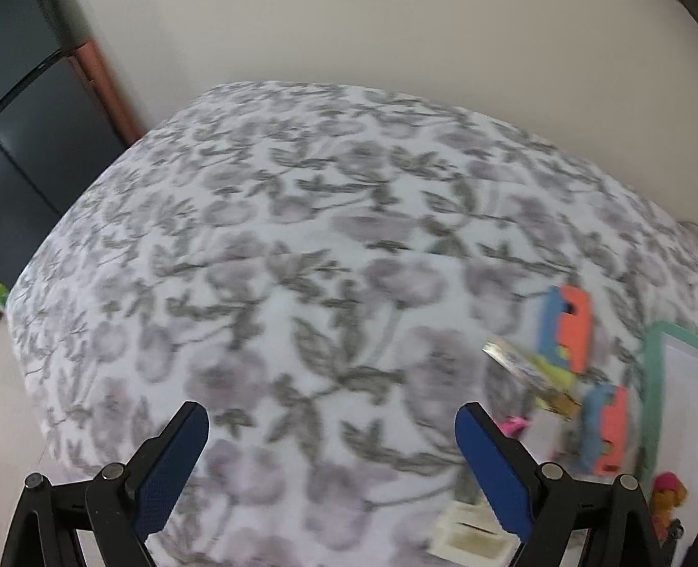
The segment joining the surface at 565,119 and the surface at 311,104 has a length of 39 cm.
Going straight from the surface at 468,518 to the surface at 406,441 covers 7 cm.
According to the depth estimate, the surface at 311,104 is 45 cm from the camera.
